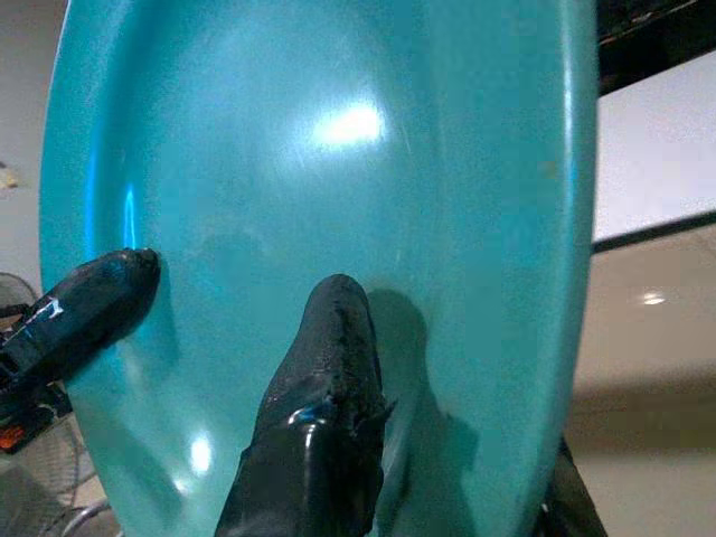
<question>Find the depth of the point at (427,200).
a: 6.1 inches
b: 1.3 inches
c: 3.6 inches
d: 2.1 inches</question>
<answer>c</answer>
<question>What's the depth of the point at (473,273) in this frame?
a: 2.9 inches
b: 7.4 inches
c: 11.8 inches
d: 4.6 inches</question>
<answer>a</answer>
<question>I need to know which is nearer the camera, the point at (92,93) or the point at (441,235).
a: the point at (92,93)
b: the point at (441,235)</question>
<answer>b</answer>
